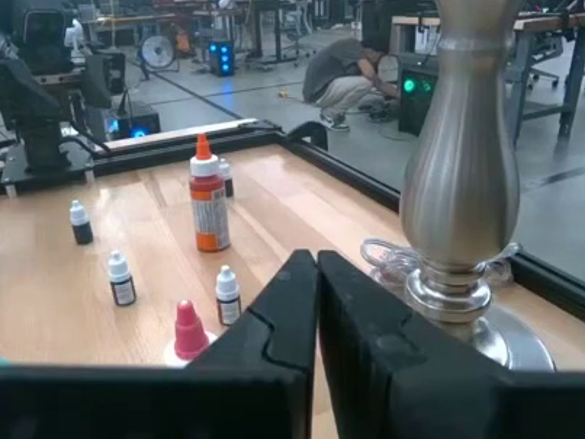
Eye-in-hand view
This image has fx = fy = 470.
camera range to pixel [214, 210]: 46.7 centimetres
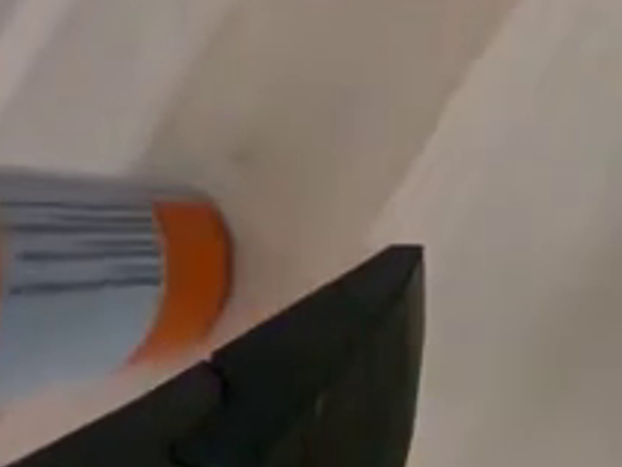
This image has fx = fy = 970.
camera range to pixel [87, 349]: 16.1 centimetres
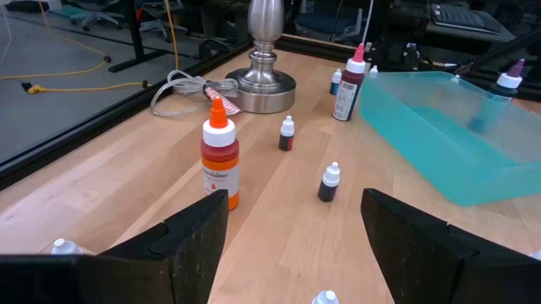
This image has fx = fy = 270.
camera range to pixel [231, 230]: 26.7 centimetres
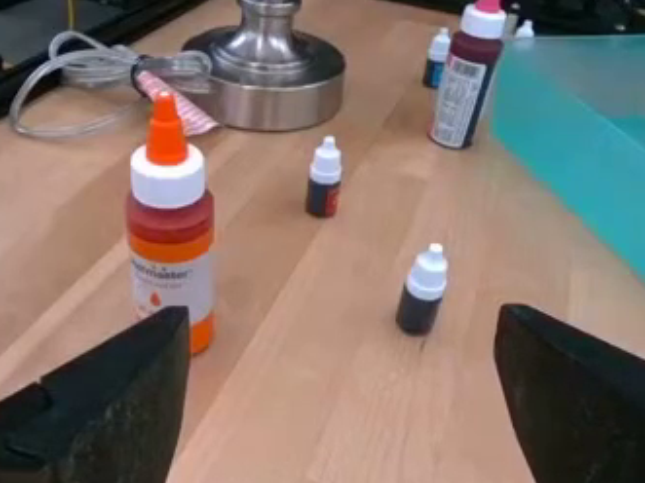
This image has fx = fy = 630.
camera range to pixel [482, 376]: 29.5 centimetres
